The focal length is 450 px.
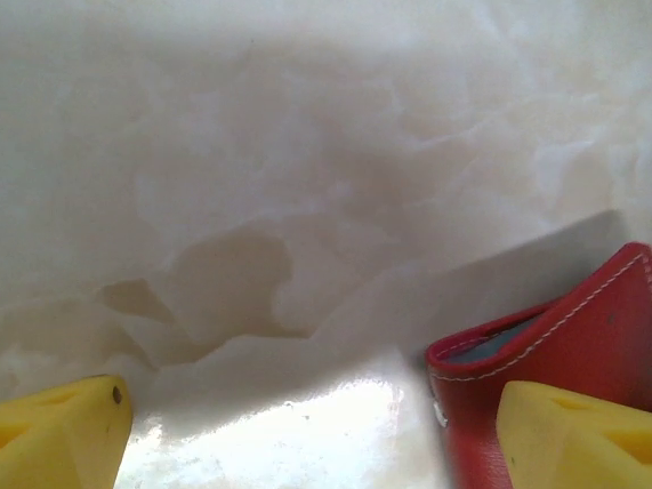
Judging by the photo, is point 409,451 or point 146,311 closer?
point 146,311

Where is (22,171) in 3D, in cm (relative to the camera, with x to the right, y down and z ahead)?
(-5.8, -1.4, 8.3)

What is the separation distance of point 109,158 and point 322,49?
0.166 feet

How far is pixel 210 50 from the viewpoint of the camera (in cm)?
9.0

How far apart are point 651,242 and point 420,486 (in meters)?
0.100

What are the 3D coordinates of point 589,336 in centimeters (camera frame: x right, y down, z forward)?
(6.5, 2.3, 11.3)

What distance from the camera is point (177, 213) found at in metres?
0.093

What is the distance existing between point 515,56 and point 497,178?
3.1cm

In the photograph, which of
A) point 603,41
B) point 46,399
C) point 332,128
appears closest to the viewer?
point 46,399

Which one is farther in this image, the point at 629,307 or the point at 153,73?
the point at 629,307

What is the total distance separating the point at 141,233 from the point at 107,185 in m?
0.011

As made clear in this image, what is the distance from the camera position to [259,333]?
103mm

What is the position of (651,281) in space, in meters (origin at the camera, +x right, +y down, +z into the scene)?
(0.088, 0.010, 0.124)

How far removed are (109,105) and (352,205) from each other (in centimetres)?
5.5

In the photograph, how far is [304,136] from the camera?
99 millimetres

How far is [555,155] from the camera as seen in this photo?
4.84 inches

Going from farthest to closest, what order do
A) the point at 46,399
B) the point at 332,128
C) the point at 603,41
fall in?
the point at 603,41 → the point at 332,128 → the point at 46,399

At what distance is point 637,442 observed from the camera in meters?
0.073

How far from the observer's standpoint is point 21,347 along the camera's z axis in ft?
0.285

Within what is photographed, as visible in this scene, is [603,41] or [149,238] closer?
[149,238]

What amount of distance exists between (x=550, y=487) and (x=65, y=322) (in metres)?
0.095

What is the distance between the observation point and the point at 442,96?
0.358 feet

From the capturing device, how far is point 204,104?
3.61 inches
